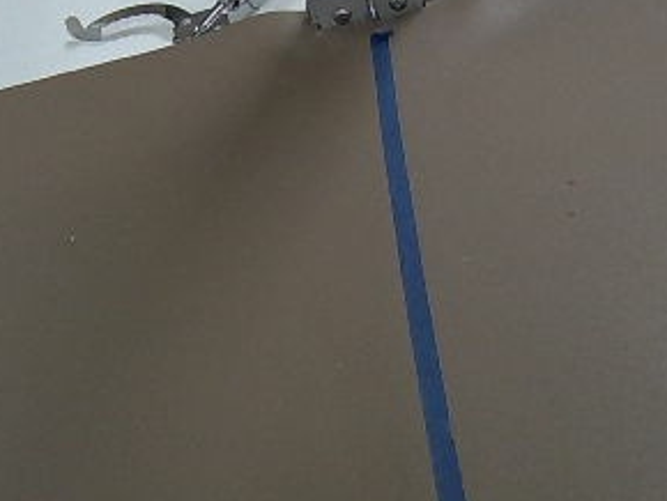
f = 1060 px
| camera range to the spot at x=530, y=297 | 44.4 cm |
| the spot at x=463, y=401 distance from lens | 41.7 cm |
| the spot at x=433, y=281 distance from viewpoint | 46.5 cm |
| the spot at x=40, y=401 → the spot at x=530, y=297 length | 22.1 cm |
